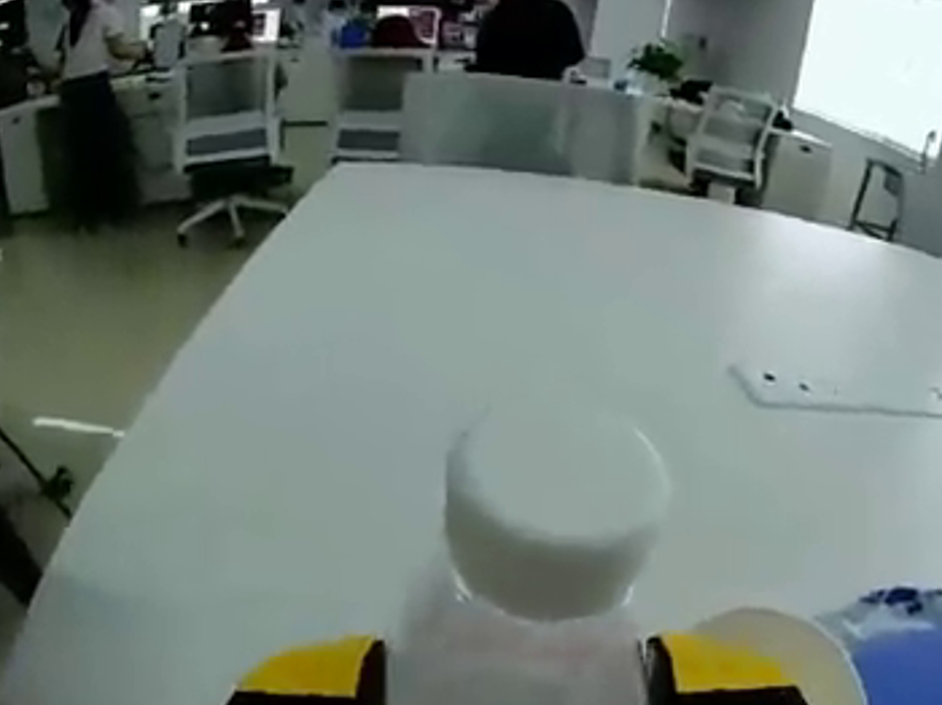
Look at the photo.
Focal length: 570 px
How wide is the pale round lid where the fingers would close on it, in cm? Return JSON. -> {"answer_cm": 2.7}
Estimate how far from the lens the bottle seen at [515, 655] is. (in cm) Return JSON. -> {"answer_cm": 8.0}
